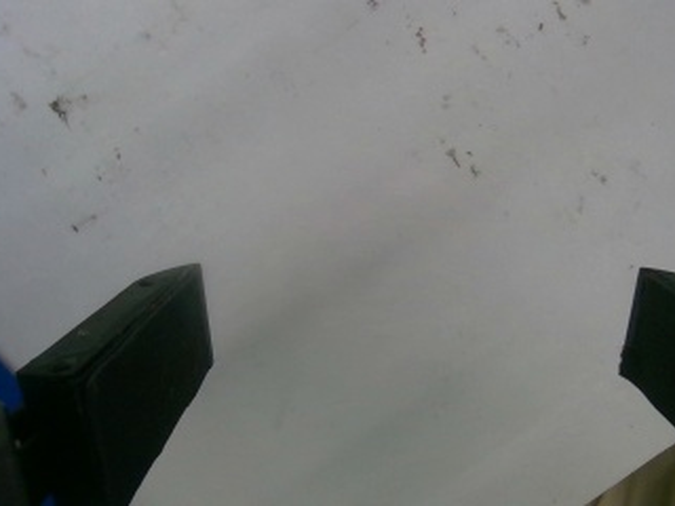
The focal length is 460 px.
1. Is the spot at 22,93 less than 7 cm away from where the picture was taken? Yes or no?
No.
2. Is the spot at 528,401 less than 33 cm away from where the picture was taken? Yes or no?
Yes.
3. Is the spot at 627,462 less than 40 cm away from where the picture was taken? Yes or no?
Yes.
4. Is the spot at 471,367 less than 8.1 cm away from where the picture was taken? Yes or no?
No.
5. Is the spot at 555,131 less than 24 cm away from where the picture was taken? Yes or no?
Yes.
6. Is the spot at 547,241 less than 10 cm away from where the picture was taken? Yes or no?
No.
